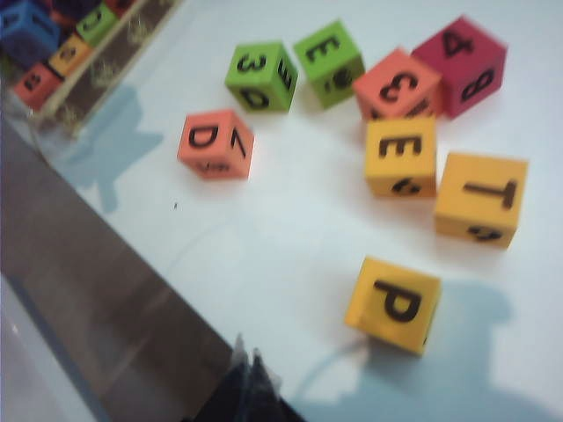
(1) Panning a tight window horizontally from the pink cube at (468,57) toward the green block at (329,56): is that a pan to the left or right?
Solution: left
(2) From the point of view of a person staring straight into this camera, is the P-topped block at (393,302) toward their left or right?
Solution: left
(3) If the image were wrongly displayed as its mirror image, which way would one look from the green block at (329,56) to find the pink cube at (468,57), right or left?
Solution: left
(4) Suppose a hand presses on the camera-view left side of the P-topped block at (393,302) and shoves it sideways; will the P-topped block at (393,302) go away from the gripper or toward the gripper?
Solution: away from the gripper
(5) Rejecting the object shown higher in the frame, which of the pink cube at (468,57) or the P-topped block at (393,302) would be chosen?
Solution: the P-topped block
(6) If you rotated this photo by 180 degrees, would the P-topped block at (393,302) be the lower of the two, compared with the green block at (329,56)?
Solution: no
